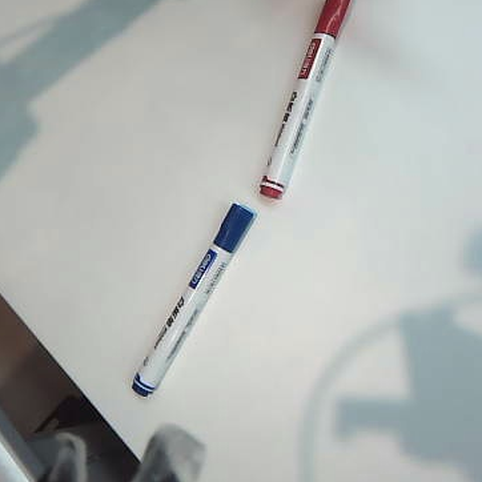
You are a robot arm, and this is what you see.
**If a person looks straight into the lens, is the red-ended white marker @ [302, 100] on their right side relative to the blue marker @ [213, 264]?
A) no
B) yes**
A)

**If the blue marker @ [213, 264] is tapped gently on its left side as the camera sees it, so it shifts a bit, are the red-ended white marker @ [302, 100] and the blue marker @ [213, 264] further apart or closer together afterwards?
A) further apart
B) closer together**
B)

